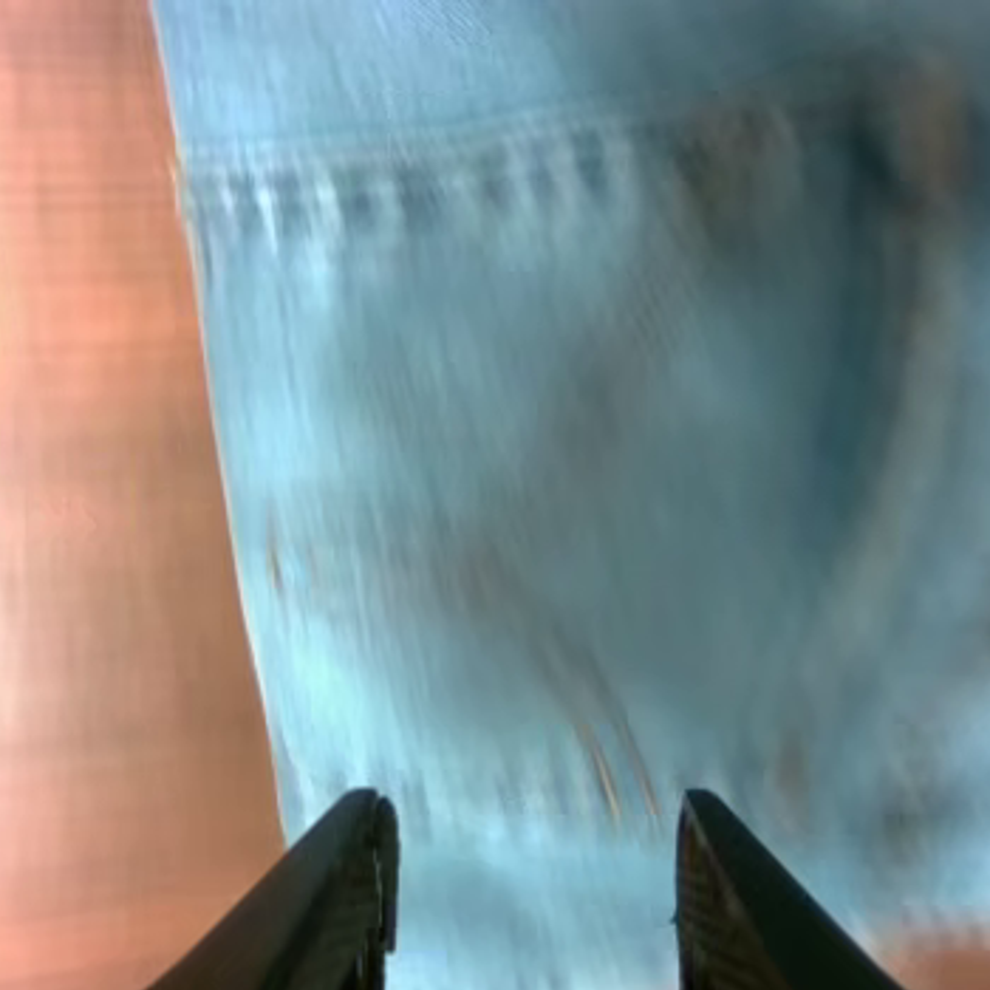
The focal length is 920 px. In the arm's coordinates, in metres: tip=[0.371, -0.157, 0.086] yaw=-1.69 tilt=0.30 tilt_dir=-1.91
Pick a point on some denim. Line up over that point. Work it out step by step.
Denim: at (784, 326)
Going straight down, the gripper lands at: (389, 448)
Gap right in the image ~ 0.083 m
Gap up in the image ~ 0.016 m
Image right, in the arm's axes = (cos(yaw), sin(yaw)) = (cos(-1.69), sin(-1.69)) = (-0.119, -0.993)
Image up, in the arm's axes = (-sin(yaw), cos(yaw)) = (0.993, -0.119)
Move = gap right * image right + gap up * image up = 0.083 * (-0.119, -0.993) + 0.016 * (0.993, -0.119) = (0.006, -0.084) m
Target = tip + move = (0.371, -0.157) + (0.006, -0.084) = (0.377, -0.241) m
Distance to move = sqrt(0.006**2 + (-0.084)**2) = 0.084 m
Lined up before the move (within 0.02 m)? 0.084 >= 0.02, so no
